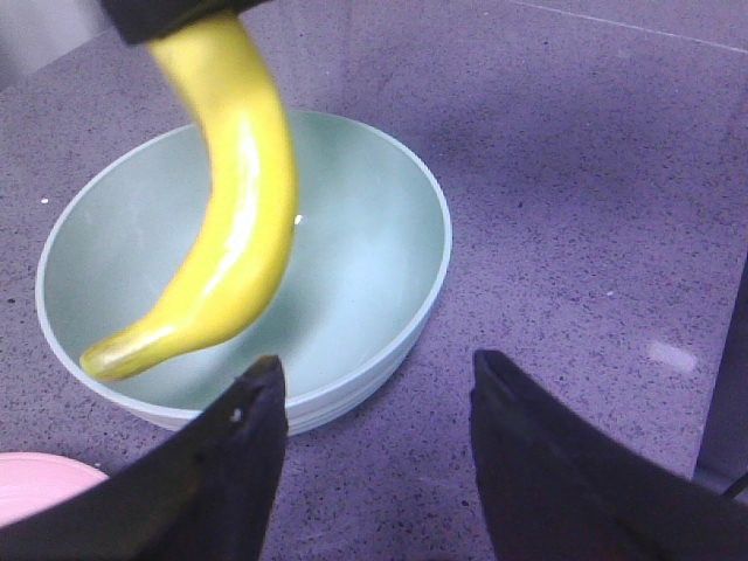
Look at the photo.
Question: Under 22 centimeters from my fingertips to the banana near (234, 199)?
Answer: yes

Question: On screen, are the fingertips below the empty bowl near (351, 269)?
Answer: Yes.

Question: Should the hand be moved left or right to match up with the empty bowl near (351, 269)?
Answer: The empty bowl near (351, 269)? left.

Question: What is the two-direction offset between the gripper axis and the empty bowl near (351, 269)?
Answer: You'd move 0.4 inches left and 2.4 inches down.

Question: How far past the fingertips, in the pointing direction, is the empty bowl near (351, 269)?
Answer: The empty bowl near (351, 269) is 9.4 inches ahead.

